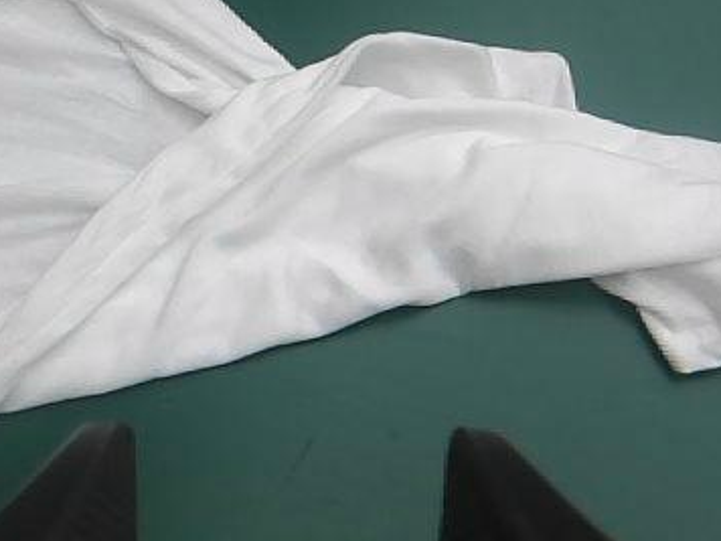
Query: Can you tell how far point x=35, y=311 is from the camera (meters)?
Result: approximately 0.445 m
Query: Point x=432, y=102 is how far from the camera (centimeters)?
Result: approximately 47.2 cm
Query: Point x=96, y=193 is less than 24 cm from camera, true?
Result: no
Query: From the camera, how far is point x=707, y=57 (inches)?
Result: approximately 19.6 in
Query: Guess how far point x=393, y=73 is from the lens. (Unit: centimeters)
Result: approximately 49.2 cm
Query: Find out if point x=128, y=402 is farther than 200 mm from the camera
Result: yes
